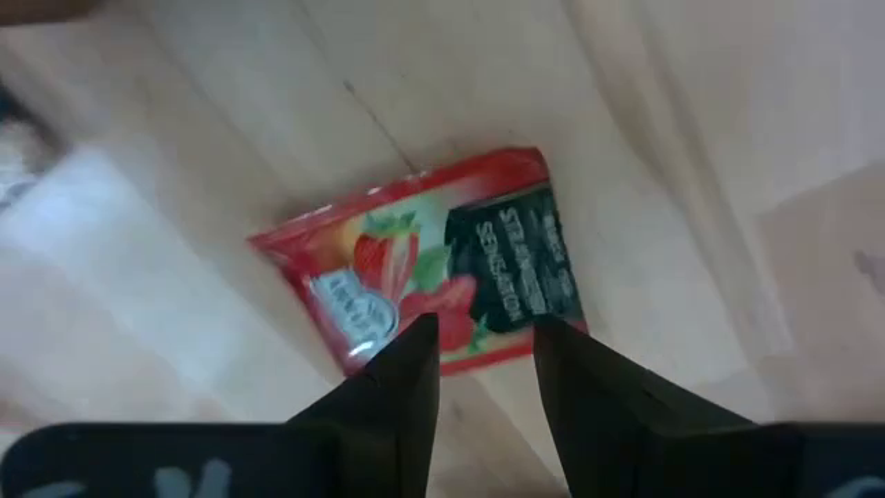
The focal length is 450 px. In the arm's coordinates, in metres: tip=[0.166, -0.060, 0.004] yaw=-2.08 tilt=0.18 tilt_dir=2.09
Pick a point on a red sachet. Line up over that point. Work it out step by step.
Red sachet: at (436, 284)
Spot straight below the gripper: (488, 297)
Offset right in the image ≈ -0.014 m
Offset up in the image ≈ 0.004 m
Image right, in the arm's axes = (cos(yaw), sin(yaw)) = (cos(-2.08), sin(-2.08)) = (-0.487, -0.873)
Image up, in the arm's axes = (-sin(yaw), cos(yaw)) = (0.873, -0.487)
Move = offset right × image right + offset up × image up = -0.014 × (-0.487, -0.873) + 0.004 × (0.873, -0.487) = (0.010, 0.010) m
New position = tip + move = (0.166, -0.060) + (0.010, 0.010) = (0.176, -0.050) m
Length of the move = √(0.010² + 0.010²) = 0.014 m
Lined up before the move (within 0.02 m)? 0.014 < 0.02, so yes
